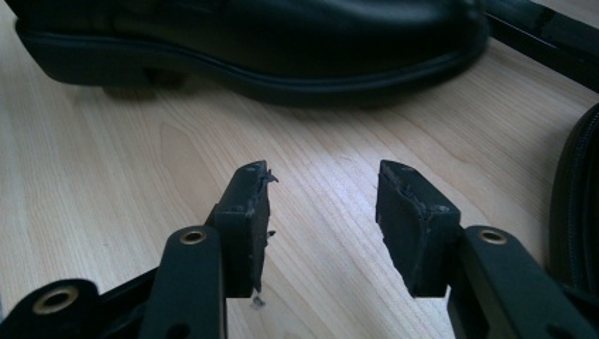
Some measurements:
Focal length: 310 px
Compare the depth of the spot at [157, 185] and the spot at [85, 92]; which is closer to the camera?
The spot at [157, 185].
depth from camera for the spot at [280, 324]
Around 0.146 metres.
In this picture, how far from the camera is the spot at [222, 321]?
Around 0.050 metres.
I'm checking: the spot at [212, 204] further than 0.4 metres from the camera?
No.
